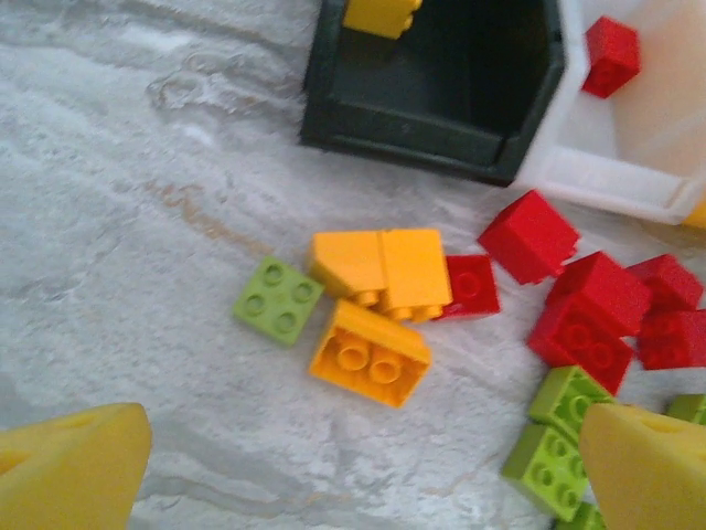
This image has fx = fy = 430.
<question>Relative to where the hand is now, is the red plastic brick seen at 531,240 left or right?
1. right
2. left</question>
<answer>1. right</answer>
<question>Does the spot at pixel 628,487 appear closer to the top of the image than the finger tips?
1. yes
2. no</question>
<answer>2. no</answer>
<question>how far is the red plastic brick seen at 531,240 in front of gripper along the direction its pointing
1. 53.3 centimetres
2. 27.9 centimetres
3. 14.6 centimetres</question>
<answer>3. 14.6 centimetres</answer>
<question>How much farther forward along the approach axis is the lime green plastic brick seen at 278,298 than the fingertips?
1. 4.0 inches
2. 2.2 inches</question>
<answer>1. 4.0 inches</answer>
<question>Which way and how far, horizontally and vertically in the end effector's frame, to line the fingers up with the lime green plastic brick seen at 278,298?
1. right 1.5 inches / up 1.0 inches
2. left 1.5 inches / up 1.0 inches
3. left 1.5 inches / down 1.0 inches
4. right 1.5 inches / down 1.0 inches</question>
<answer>3. left 1.5 inches / down 1.0 inches</answer>
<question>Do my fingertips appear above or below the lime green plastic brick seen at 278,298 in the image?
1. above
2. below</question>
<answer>2. below</answer>
